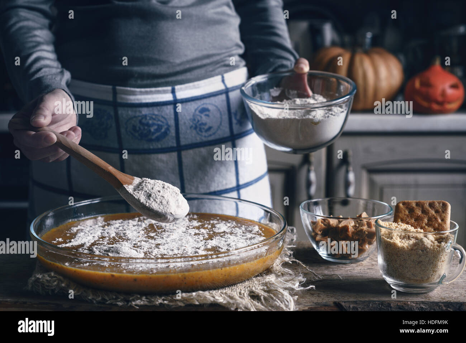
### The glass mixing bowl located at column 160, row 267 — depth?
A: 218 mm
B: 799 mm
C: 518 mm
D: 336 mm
B

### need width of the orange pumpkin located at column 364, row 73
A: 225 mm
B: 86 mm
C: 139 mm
A

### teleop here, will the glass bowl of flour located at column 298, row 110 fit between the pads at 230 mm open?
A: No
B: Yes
B

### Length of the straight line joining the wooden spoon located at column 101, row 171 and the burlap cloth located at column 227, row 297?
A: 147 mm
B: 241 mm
B

